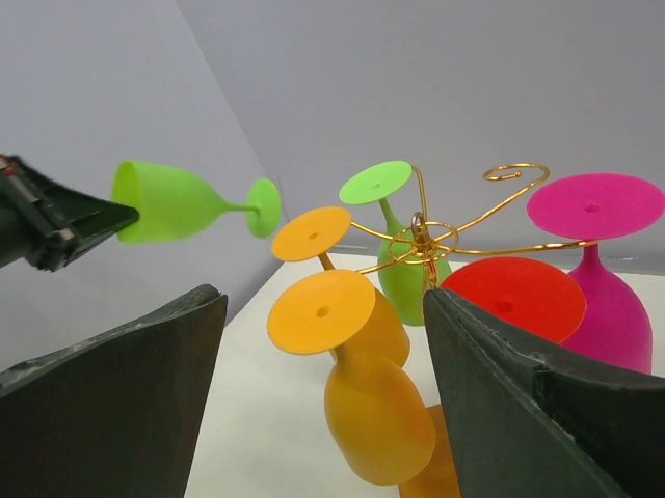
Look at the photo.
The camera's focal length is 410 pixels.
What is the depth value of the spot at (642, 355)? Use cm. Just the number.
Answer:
28.7
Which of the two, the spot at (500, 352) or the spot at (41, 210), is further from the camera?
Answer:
spot at (41, 210)
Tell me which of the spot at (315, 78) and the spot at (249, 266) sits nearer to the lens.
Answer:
spot at (315, 78)
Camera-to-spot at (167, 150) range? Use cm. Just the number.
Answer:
80.1
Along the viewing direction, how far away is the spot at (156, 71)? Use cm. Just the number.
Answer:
77.1
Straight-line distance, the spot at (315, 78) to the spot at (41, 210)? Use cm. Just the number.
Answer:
52.6
